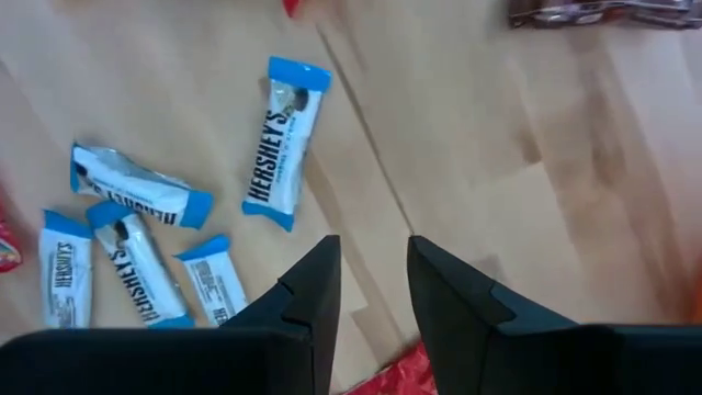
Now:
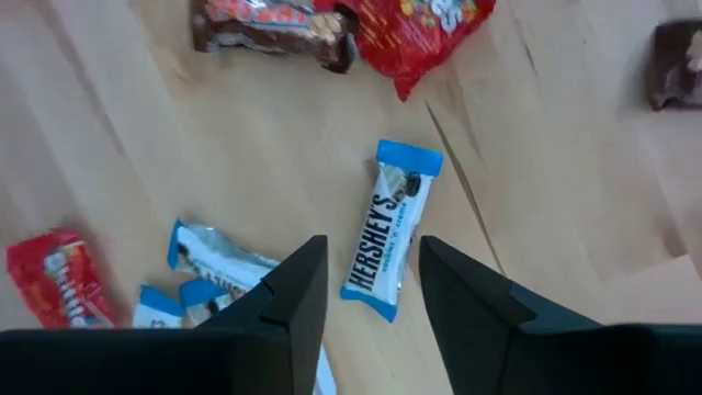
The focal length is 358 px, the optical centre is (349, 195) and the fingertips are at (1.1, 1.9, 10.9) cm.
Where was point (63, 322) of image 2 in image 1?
out of view
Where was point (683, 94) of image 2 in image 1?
[534, 12]
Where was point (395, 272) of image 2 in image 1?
[289, 183]
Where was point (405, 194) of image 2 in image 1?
[294, 109]
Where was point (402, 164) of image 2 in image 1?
[291, 81]
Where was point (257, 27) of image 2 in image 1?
out of view
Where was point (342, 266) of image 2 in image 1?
[242, 181]
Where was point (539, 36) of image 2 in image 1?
out of view
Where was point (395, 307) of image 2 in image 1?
[292, 217]
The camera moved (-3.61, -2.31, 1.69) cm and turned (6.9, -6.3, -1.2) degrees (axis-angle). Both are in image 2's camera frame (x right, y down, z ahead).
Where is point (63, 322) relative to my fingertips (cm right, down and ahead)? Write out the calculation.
Same point in image 1: out of view, so can't triangulate
Depth ≈ 22.3 cm
Right of the camera ≈ -18.1 cm
Down from the camera ≈ 8.0 cm
From the fingertips = (right, down, depth) - fingertips = (-18.1, 8.0, 22.3) - (1.1, 1.9, 10.9) = (-19.2, 6.1, 11.4) cm
If I closed now, would that point be between the fingertips? no
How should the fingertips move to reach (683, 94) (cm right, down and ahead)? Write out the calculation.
Same point in image 1: (534, 12)
Lens distortion: small
Corrected for the turn = (534, 12) rotated by (-6.9, 6.3, 1.2) degrees = (579, 58)
Disparity in x = 579 - 683 = -104 px
Pixels from centre = 579 - 349 = 230 px
Depth = (focal length · move right - pixels from centre · move ahead) / disparity = (358 · (-3.61) - 230 · 1.69) / (-104) = (-1292.38 - 388.7) / (-104) = -1681.08 / (-104) = 16.2 cm
Right of the camera ≈ 15.3 cm
Down from the camera ≈ -4.6 cm
From the fingertips = (right, down, depth) - fingertips = (15.3, -4.6, 16.2) - (1.1, 1.9, 10.9) = (14.2, -6.5, 5.3) cm
If I closed now, would that point be between the fingertips? no
